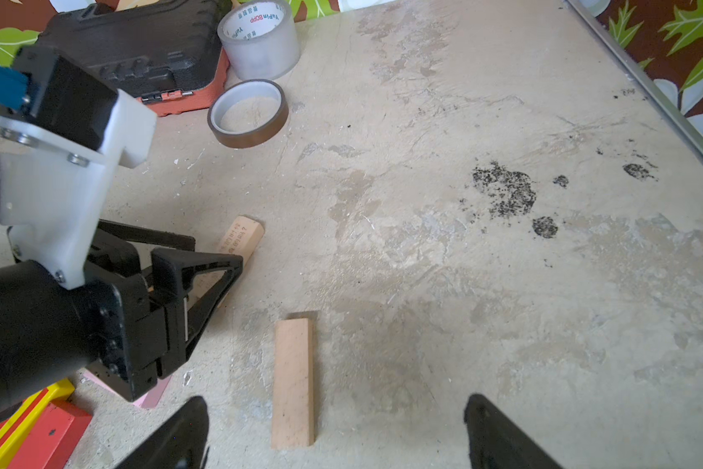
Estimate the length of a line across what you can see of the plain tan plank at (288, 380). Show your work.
Physical span ≈ 2.9 cm
Endpoints: (273, 380), (315, 380)
Span in the image = 315 - 273 = 42 px
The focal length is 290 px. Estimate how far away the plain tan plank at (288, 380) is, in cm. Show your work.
Depth = focal length * physical span / span in the image = 290 * 2.9 / 42 = 20.0 cm
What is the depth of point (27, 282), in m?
0.126
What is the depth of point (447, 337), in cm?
20.3
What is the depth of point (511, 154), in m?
0.264
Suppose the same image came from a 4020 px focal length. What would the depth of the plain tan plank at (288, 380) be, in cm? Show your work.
Depth = focal length * physical span / span in the image = 4020 * 2.9 / 42 = 277.6 cm
